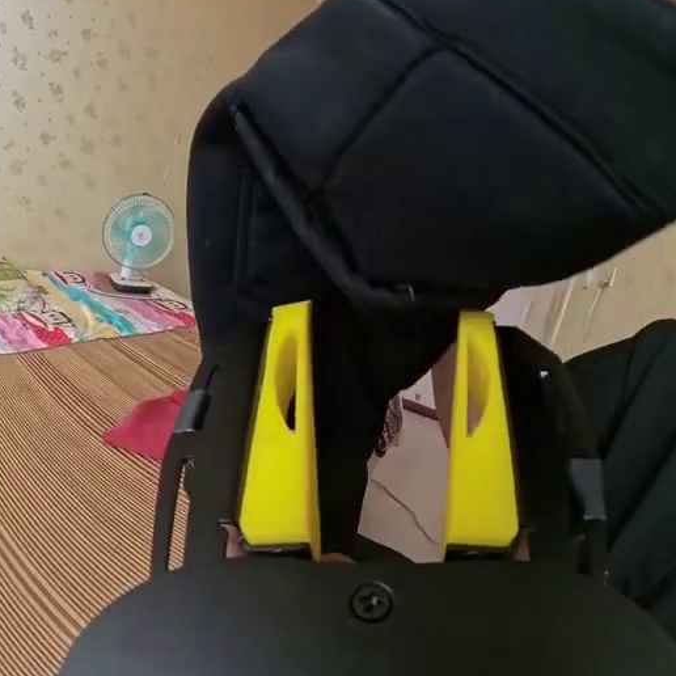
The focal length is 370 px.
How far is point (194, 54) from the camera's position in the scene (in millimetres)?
1844

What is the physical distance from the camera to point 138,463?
775 mm

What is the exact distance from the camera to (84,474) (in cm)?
66.4

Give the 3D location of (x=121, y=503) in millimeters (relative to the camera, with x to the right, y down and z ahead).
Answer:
(-436, 327, 634)

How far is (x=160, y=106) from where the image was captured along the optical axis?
1.854 metres

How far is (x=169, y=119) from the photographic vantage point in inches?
76.79

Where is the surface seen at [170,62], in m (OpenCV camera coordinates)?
(-1.075, -1.617, 1.747)

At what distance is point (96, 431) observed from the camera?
2.663 feet

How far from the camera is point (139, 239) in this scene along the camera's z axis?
5.945ft

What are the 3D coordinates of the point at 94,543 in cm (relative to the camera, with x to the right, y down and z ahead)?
(-42.8, 35.1, 51.4)

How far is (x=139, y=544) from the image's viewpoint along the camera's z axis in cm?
55.3

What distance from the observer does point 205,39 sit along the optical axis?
6.043ft
